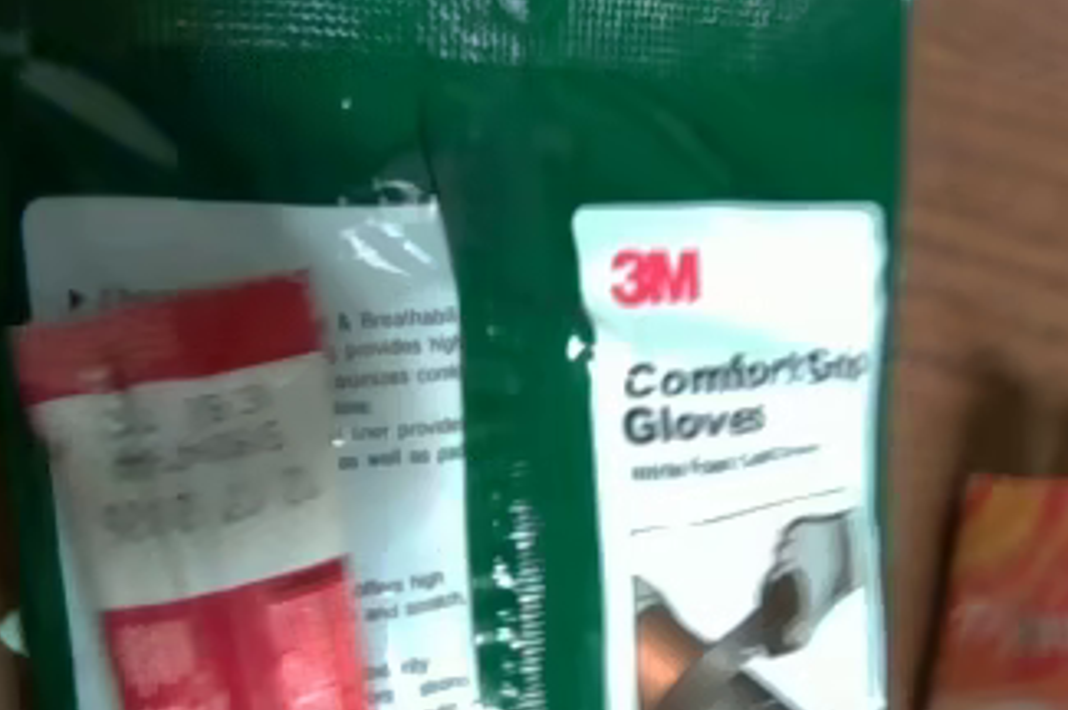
Operator: Length of the red strip near (215, 330) (longest side)?
[a] 32 millimeters
[b] 4 millimeters
[c] 9 millimeters
[d] 16 millimeters
Robot: a
Operator: What is the depth value of the red strip near (215, 330)?
[a] 335 millimeters
[b] 168 millimeters
[c] 119 millimeters
[d] 238 millimeters
Robot: c
Operator: What distance is there between the package near (179, 392) and the red strip near (215, 330)?
Robot: 8 millimeters
Operator: Find the depth of the package near (179, 392).
[a] 62 millimeters
[b] 118 millimeters
[c] 223 millimeters
Robot: b
